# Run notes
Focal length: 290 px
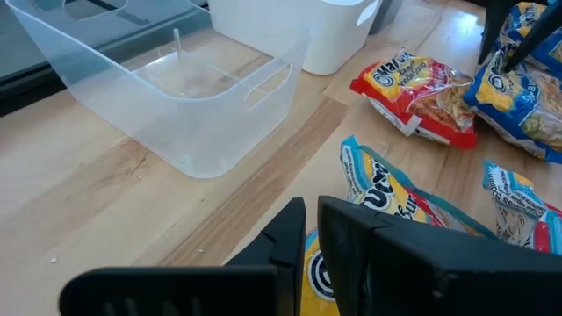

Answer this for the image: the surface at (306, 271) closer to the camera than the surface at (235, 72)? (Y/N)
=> Y
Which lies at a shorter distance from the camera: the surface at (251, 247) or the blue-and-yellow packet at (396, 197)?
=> the surface at (251, 247)
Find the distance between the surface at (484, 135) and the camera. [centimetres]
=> 28.5 cm
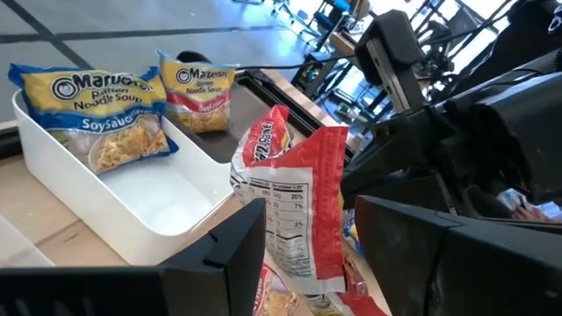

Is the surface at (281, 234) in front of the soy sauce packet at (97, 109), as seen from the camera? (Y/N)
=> Y
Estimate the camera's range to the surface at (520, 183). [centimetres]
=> 13.3 cm
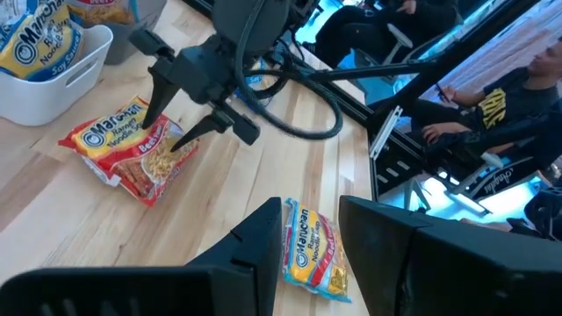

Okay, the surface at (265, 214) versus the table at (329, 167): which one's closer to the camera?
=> the surface at (265, 214)
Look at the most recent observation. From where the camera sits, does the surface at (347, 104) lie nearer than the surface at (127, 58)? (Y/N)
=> N
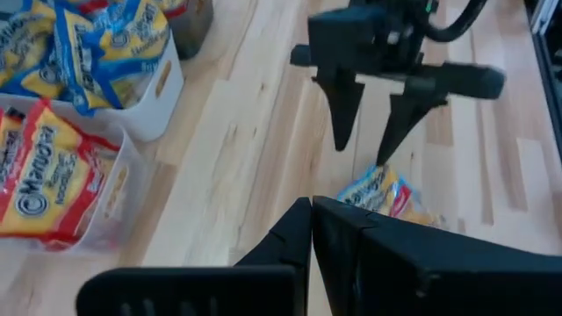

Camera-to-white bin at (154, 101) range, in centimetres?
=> 34.2 cm
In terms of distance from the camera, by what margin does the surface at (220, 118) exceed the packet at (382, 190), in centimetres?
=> 7.3 cm
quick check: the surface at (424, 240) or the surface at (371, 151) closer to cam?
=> the surface at (424, 240)
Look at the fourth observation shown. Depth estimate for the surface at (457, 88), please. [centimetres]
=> 19.5 cm
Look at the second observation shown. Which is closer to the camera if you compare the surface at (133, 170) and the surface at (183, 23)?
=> the surface at (133, 170)
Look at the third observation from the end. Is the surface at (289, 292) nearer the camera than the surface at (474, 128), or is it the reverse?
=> the surface at (474, 128)
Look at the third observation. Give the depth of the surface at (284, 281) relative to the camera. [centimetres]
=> 39.7 cm
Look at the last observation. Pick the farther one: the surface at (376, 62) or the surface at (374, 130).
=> the surface at (374, 130)
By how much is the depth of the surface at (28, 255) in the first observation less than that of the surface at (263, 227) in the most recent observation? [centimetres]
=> 16.9 cm
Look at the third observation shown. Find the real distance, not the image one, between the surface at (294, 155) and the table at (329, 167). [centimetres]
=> 9.3 cm
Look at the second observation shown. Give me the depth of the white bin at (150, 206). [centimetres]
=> 32.2 cm
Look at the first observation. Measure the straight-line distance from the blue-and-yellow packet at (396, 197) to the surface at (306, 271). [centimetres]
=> 6.1 cm
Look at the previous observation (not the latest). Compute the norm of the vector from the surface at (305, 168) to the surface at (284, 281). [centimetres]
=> 22.7 cm
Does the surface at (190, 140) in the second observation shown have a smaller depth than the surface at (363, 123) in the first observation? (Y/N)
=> N
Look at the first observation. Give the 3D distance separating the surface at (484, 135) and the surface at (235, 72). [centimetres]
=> 26.8 cm
